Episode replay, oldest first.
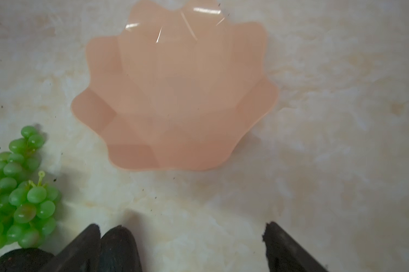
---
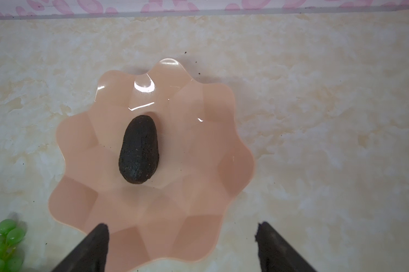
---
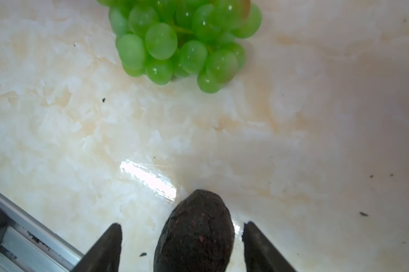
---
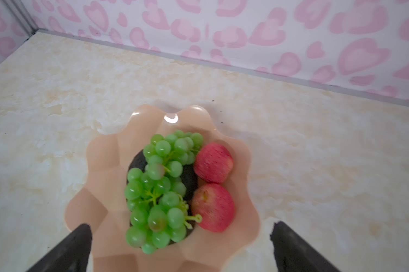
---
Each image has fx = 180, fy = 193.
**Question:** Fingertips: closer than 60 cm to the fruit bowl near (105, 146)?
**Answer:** yes

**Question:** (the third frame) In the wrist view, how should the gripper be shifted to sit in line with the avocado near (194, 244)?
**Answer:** right 0.9 cm, down 1.6 cm

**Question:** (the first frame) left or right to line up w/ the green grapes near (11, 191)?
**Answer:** left

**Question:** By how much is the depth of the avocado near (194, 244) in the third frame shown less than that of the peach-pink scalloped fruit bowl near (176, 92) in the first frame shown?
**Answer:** 17.8 cm

